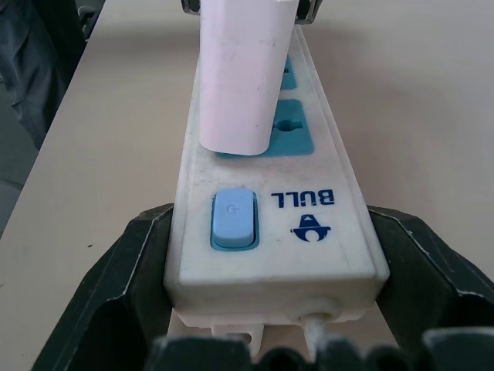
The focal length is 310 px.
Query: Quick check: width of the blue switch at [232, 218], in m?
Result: It's about 0.012 meters across.
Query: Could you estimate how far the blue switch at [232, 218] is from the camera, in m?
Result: 0.079 meters, roughly.
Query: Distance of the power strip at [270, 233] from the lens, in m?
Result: Somewhere near 0.079 meters.
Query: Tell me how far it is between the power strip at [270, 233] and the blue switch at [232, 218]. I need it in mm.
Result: 11 millimeters
